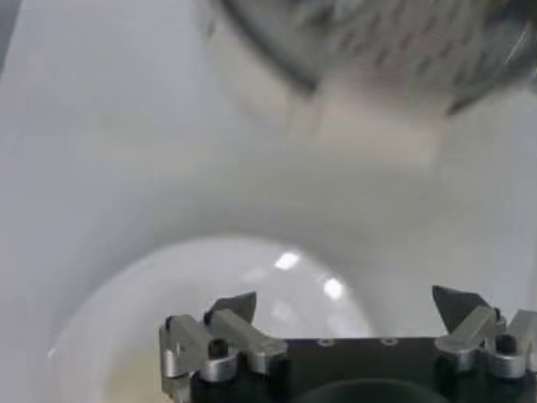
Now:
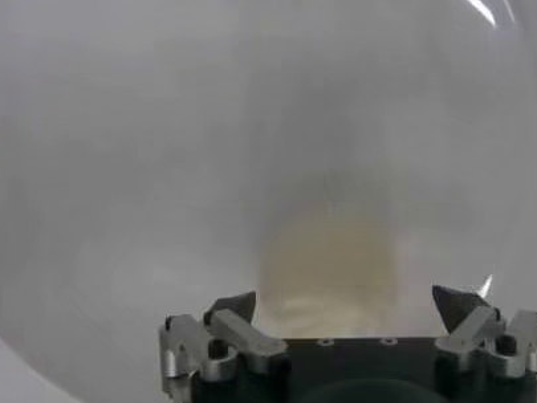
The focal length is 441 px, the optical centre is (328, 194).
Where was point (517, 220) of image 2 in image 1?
out of view
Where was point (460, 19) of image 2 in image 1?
hidden
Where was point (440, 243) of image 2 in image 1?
out of view
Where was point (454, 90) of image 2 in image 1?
hidden
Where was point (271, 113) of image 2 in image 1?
hidden
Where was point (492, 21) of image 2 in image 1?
hidden
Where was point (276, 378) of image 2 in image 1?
on the gripper
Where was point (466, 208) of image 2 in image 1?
out of view
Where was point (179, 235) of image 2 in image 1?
out of view
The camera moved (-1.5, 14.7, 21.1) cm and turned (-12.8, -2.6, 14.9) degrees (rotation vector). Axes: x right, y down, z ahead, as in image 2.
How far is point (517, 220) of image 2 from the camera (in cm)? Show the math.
Match in image 1: out of view, so can't triangulate
Depth by eye ≈ 29.7 cm
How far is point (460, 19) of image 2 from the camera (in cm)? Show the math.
Match in image 1: hidden, so can't triangulate
Depth by eye ≈ 26.1 cm
